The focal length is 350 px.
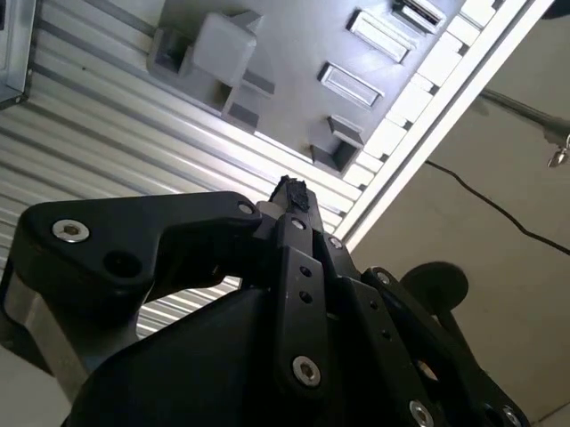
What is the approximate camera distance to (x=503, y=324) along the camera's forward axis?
172.9 centimetres

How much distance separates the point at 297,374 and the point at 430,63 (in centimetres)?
33.2

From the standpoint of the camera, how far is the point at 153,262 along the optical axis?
72 millimetres

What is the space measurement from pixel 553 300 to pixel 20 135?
2.059 metres

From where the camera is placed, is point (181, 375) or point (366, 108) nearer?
point (181, 375)

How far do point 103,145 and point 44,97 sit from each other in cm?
6.6

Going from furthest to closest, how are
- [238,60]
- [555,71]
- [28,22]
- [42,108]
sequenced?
[555,71]
[42,108]
[28,22]
[238,60]

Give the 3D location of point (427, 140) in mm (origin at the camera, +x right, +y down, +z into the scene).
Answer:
(146, -74, 357)

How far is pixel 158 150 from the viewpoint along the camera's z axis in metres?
0.364

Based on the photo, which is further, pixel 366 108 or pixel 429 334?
pixel 366 108

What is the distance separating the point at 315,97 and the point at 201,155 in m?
0.131

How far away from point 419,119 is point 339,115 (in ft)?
0.269

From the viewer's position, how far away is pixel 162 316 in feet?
1.619

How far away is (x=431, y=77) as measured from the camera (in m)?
0.325

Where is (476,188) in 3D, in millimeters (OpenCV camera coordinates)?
(714, -92, 1303)

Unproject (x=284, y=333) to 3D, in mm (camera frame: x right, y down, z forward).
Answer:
(0, 24, 69)

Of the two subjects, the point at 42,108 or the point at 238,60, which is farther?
the point at 42,108

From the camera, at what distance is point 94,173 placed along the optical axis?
14.87 inches

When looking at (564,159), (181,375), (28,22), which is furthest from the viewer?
(564,159)

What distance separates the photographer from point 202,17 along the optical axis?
29.5cm

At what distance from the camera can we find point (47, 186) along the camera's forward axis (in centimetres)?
38.6

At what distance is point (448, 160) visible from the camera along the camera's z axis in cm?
124.1

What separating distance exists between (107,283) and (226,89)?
293 millimetres
